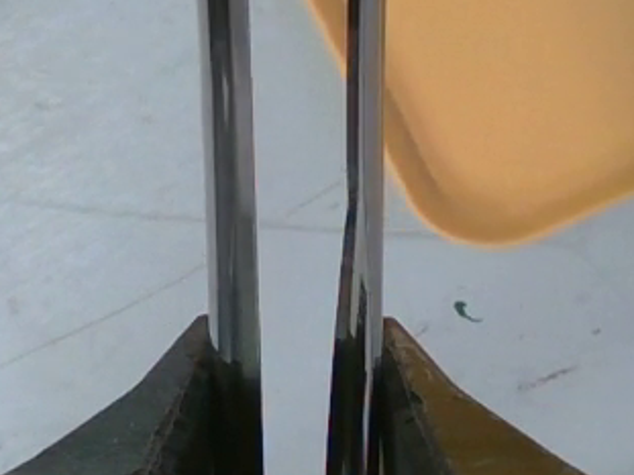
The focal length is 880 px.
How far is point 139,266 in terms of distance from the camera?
0.304 meters

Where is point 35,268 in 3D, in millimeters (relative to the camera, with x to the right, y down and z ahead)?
(-98, 10, 302)

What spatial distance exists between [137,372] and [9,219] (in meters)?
0.074

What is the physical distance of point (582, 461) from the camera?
35.6 cm

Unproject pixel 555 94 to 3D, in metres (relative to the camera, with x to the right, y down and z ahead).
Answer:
(0.076, -0.046, 0.283)

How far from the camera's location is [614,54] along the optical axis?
278 millimetres

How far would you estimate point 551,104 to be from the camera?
285mm

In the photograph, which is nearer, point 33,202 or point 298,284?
point 33,202

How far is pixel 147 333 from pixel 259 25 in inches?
4.68

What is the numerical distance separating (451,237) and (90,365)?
139 millimetres

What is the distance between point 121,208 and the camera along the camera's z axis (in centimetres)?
29.4

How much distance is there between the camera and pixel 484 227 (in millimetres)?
300

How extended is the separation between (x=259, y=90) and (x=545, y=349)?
0.478ft

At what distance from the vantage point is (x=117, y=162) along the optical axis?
0.287m

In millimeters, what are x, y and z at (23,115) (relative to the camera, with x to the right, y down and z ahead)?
(-94, -39, 277)

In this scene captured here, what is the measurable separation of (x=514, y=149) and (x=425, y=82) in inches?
1.54

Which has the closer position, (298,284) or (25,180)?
(25,180)

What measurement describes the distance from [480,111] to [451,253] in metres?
0.054

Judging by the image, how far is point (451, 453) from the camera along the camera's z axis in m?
0.087

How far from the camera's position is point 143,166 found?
0.945 feet
